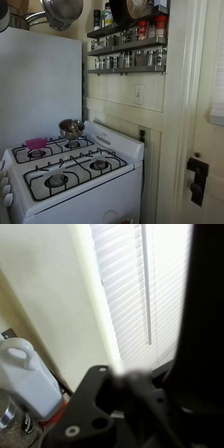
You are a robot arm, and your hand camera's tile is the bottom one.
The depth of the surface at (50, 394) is 30 cm.
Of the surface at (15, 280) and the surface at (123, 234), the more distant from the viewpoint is the surface at (123, 234).
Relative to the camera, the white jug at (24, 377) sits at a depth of 26 cm.
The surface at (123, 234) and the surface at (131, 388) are 40 cm apart.
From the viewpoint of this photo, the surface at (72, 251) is 27 cm away.
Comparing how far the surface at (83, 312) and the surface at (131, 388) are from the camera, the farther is the surface at (83, 312).
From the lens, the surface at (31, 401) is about 27 cm away.
